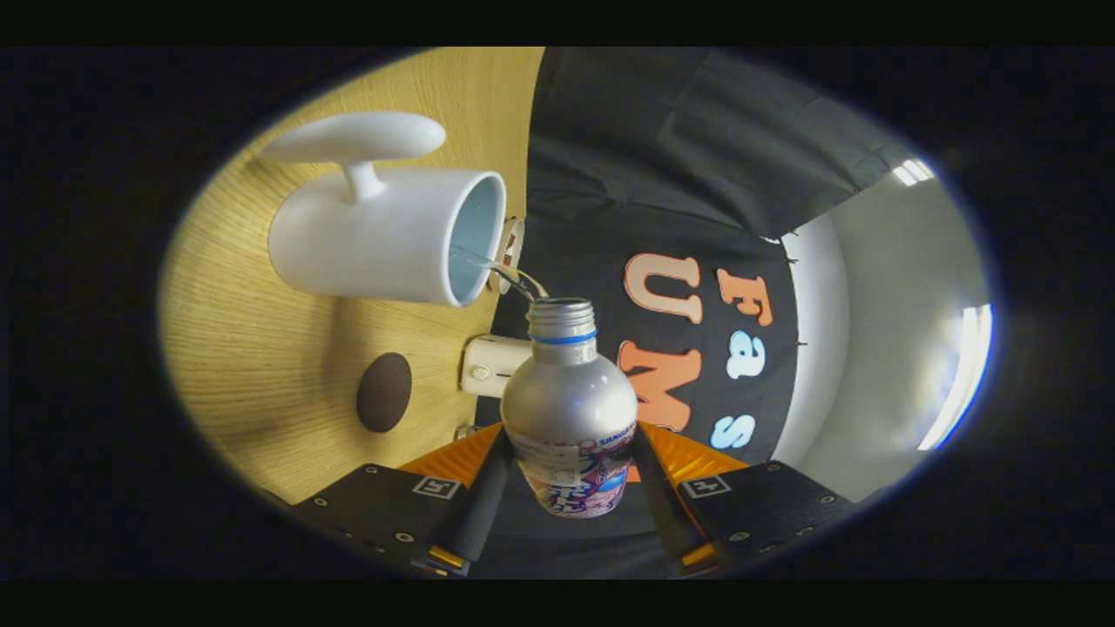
Q1. How wide does the bottle measure? (Unit: centimetres)
A1. 6.0 centimetres

Q2. I'd like the distance from the camera to the bottle. (Unit: centimetres)
A2. 10.8 centimetres

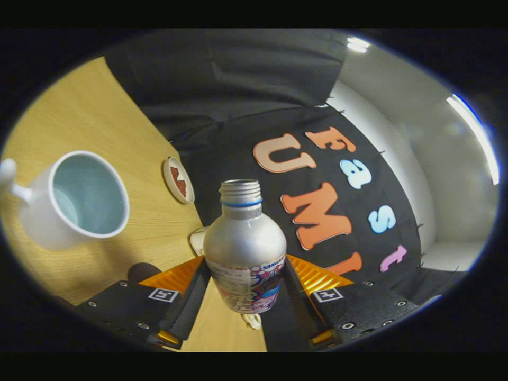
Q3. I'd like the distance from the camera to the bottle. (Unit: centimetres)
A3. 10.7 centimetres

